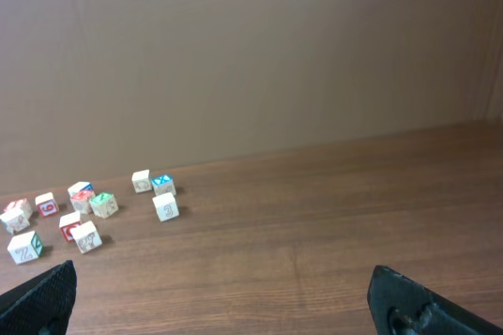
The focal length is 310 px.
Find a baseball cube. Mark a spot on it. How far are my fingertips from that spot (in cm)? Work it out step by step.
Where the fingertips would meet: pixel (221, 280), depth ≈ 9.5 cm
Baseball cube: pixel (25, 247), depth ≈ 42.3 cm
Forward = object depth − fingertip depth = 42.3 − 9.5 = 32.8 cm
Right of the fingertips ≈ -27.5 cm
Down from the fingertips ≈ 7.6 cm
Total distance = √(forward² + right² + down²) = √(32.8² + (-27.5)² + 7.6²) = 43.5 cm
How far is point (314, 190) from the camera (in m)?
0.481
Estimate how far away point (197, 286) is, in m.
0.340
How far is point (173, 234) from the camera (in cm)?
43.7
